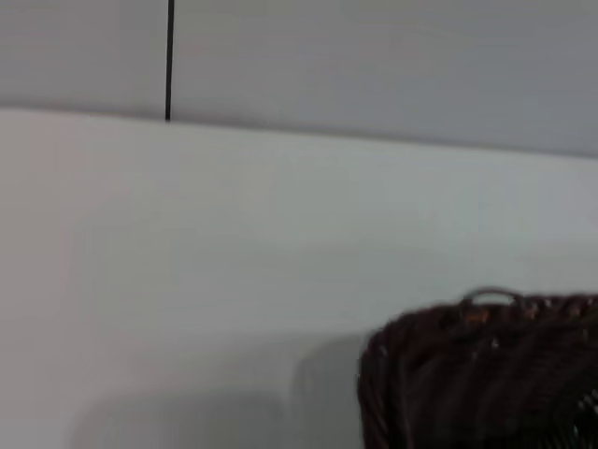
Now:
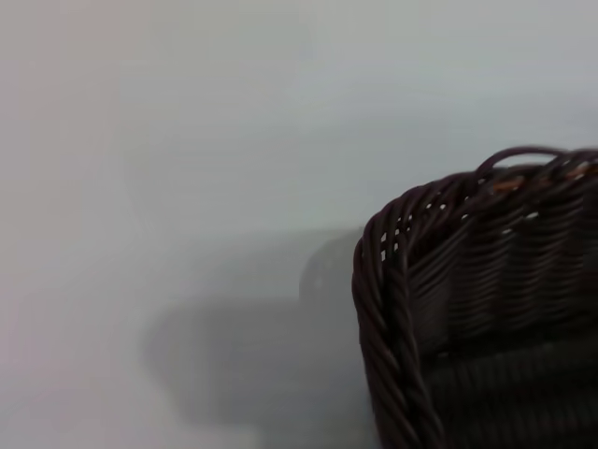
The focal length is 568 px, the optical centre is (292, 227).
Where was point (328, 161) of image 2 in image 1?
[327, 269]
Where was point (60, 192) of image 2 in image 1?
[73, 279]
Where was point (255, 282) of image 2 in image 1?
[254, 382]
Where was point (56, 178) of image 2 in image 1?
[71, 265]
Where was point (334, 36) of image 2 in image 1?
[336, 156]
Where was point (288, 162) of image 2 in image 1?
[290, 266]
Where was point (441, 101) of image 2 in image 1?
[430, 222]
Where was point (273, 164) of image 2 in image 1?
[276, 267]
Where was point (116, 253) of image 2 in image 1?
[122, 344]
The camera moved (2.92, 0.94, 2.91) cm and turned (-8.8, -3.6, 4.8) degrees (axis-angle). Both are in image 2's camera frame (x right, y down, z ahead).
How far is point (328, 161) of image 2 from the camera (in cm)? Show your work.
Match in image 1: (327, 269)
Lens distortion: small
With the camera's turn undone = (327, 269) rotated by (8.8, 3.6, -4.8) degrees = (363, 177)
Shift in x = 363 - 328 = 35 px
Pixels from centre = 363 - 292 = 71 px
Depth = (focal length * move right - pixels from centre * move ahead) / shift = (568 * 2.92 - 71 * 2.91) / 35 = (1658.56 - 206.61) / 35 = 1451.95 / 35 = 41.5 cm
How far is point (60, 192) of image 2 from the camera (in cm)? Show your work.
Match in image 1: (73, 279)
Lens distortion: small
With the camera's turn undone = (73, 279) rotated by (8.8, 3.6, -4.8) degrees = (115, 208)
Shift in x = 115 - 60 = 55 px
Pixels from centre = 115 - 292 = -177 px
Depth = (focal length * move right - pixels from centre * move ahead) / shift = (568 * 2.92 - (-177) * 2.91) / 55 = (1658.56 - (-515.07)) / 55 = 2173.63 / 55 = 39.5 cm
